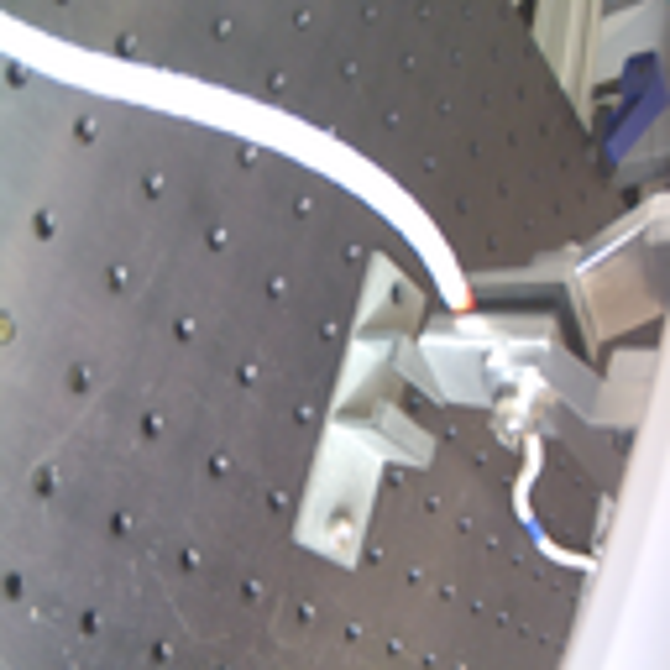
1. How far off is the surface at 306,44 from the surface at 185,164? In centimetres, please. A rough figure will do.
6
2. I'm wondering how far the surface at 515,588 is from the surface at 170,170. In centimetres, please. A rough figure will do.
22
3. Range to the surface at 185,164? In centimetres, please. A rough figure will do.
16
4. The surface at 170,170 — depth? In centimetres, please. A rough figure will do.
16
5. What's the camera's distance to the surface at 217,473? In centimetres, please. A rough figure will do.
17
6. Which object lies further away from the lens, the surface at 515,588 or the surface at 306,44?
surface at 515,588
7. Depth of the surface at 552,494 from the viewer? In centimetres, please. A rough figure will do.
28
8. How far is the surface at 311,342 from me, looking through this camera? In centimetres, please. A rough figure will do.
19
